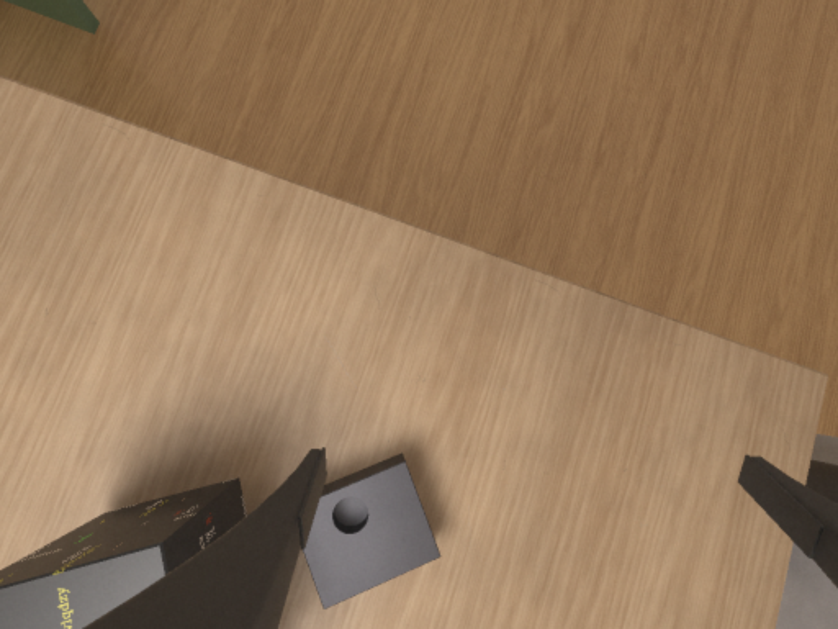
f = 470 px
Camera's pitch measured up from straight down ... 9 degrees
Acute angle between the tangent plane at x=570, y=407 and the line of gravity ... 90 degrees
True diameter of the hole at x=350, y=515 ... 2 cm
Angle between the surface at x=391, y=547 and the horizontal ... 0 degrees
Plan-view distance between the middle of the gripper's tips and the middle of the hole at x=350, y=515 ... 7 cm
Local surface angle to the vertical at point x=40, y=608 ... 90 degrees
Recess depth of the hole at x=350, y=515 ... 1 cm
